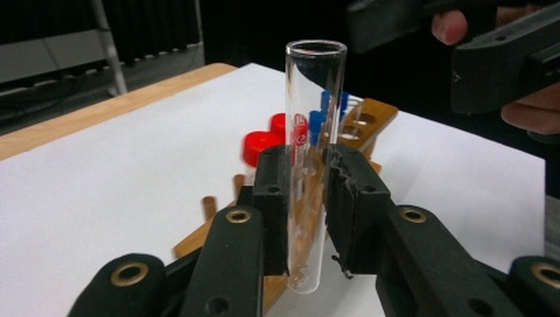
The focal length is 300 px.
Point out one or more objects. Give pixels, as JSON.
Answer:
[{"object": "clear glass tube", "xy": [313, 133]}]

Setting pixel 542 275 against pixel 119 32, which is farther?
pixel 119 32

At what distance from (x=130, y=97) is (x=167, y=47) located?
2.105 meters

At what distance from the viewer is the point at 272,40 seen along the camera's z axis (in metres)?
1.211

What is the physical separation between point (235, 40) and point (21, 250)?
1.288 m

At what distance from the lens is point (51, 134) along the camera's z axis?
1.330 ft

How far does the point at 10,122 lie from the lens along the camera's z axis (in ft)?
4.914

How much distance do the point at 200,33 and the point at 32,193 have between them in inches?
100.95

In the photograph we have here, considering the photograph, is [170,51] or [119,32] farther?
[170,51]

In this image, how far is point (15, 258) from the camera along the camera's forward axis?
0.765 ft

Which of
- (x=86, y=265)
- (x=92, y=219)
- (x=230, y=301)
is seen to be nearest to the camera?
(x=230, y=301)

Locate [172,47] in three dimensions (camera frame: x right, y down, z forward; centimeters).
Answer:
(-86.7, -90.0, 239.5)

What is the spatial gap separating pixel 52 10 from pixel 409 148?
2022mm

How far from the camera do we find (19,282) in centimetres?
21.9

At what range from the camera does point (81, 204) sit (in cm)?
28.2

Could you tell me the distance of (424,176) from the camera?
34.6cm

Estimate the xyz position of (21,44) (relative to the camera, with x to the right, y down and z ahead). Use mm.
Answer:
(-1173, -517, 1339)

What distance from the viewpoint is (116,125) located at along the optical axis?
398mm
